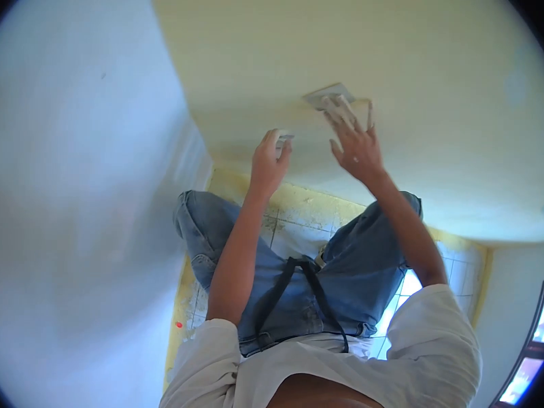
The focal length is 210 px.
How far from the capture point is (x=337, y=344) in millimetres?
377

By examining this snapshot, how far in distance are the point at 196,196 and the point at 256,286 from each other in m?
0.244

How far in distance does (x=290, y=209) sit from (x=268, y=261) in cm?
61.1

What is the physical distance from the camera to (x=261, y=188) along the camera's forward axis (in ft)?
1.312

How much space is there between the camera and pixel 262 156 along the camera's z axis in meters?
0.406

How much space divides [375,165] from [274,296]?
1.162 ft

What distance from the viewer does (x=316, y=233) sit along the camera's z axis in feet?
3.436

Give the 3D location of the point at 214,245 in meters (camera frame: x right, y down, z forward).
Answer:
(-0.120, 0.087, 0.419)

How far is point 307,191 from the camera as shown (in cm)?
108.6

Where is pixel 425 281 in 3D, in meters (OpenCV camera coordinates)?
(0.330, 0.163, 0.334)

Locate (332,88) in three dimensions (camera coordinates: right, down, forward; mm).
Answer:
(127, -237, 369)

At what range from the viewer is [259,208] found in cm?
40.0

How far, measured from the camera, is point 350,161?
1.346 feet

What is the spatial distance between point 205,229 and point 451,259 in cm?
182.5

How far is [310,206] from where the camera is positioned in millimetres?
1073

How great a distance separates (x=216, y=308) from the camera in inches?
13.96

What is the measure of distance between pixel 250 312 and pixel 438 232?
1.497 m

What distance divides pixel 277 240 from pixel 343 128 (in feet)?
2.414
